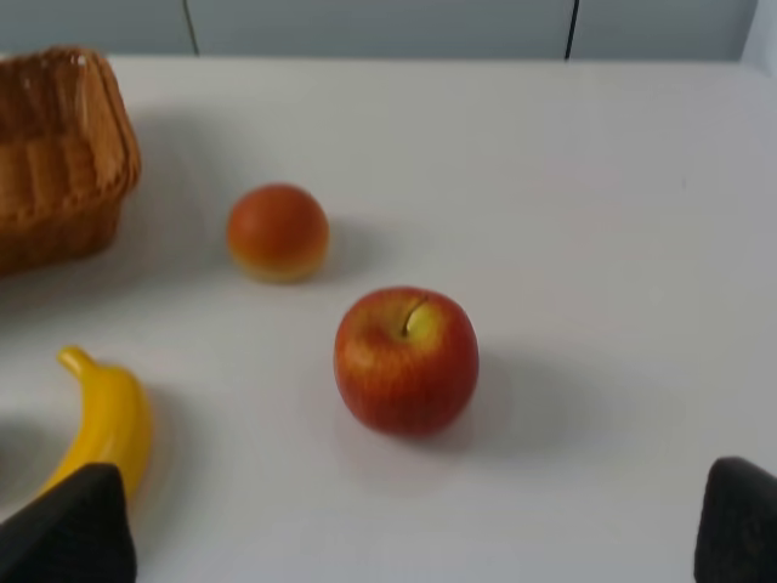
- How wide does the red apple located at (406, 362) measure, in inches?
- around 2.9 inches
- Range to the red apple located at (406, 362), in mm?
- around 365 millimeters
